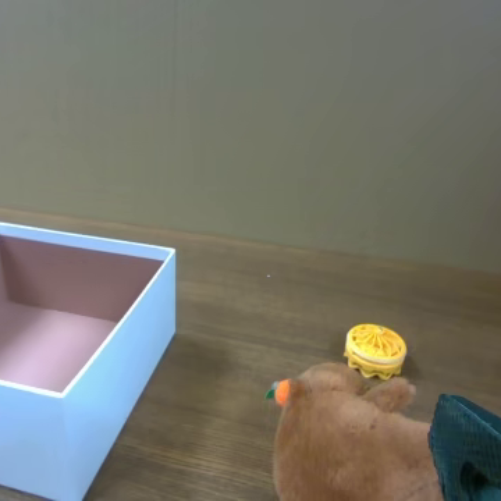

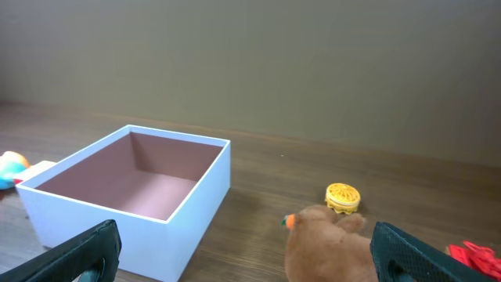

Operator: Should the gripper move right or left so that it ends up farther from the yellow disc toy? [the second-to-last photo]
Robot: left
